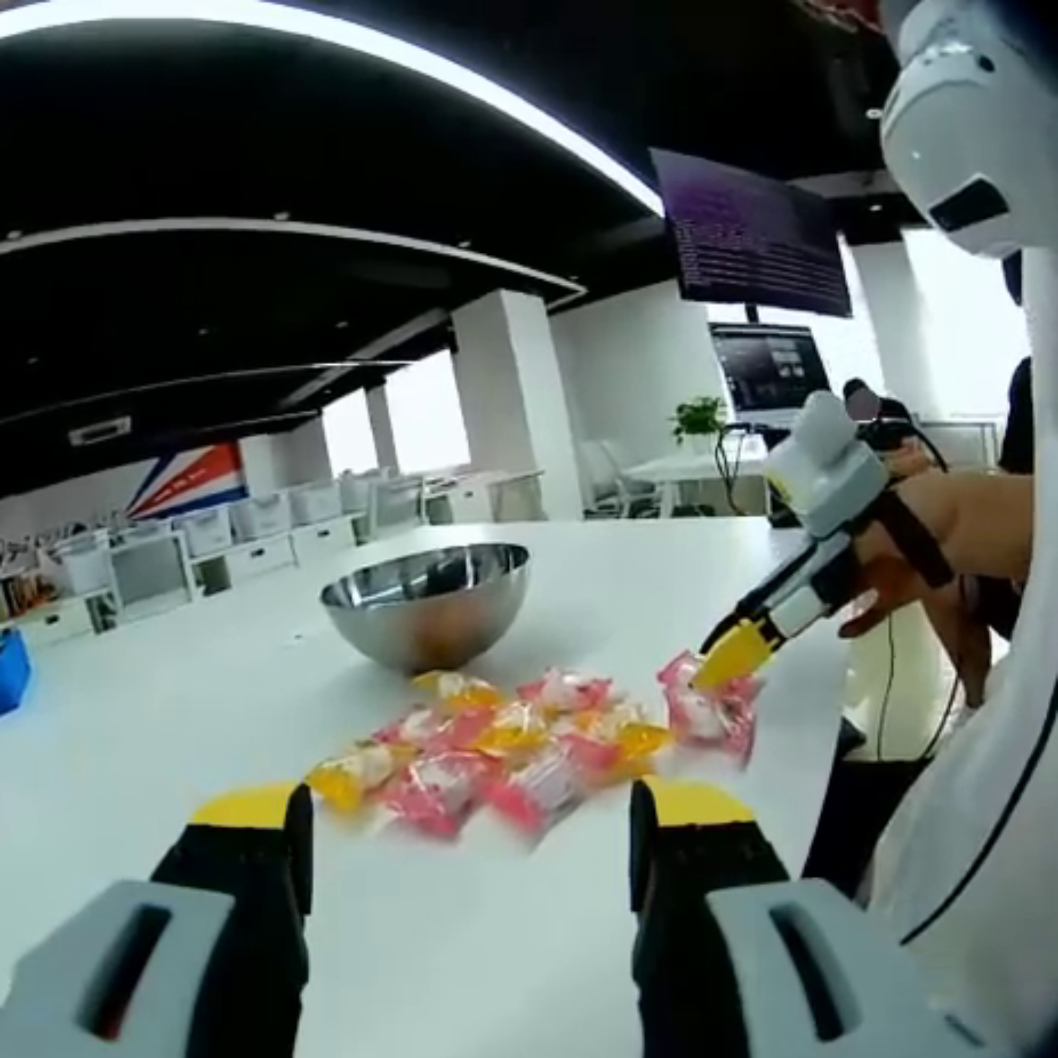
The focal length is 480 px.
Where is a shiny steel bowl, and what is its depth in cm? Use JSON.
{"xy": [421, 611], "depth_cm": 35.7}
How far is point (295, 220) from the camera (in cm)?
229.7
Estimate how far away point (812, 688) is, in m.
0.261
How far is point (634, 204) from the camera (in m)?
2.861
